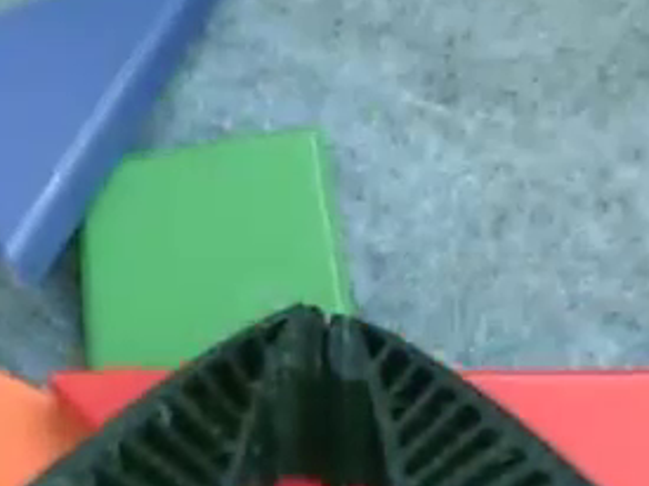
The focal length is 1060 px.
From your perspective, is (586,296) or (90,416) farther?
(586,296)

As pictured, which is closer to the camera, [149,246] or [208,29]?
[149,246]

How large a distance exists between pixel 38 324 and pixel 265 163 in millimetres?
39

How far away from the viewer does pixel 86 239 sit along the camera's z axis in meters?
0.149

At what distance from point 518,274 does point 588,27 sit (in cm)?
4.4

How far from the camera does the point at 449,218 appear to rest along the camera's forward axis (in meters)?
0.158

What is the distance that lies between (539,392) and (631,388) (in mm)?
10

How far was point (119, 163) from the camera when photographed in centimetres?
15.2

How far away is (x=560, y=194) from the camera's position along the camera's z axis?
15.8 centimetres

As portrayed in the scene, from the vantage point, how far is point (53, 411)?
0.141 metres

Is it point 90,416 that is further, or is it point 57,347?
point 57,347

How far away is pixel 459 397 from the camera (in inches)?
4.19

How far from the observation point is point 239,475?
0.332ft

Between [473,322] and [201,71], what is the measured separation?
0.058 metres

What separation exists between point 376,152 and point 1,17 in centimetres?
5.9

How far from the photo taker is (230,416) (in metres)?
0.108

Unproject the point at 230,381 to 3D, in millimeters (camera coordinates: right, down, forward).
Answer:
(-10, 14, 113)

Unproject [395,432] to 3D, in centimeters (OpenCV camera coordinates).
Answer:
(0.7, 1.8, 10.3)

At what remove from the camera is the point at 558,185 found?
15.9cm

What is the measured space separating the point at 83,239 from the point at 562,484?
0.080 metres

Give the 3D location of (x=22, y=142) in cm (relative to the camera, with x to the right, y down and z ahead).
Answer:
(-4.0, -1.4, 14.5)
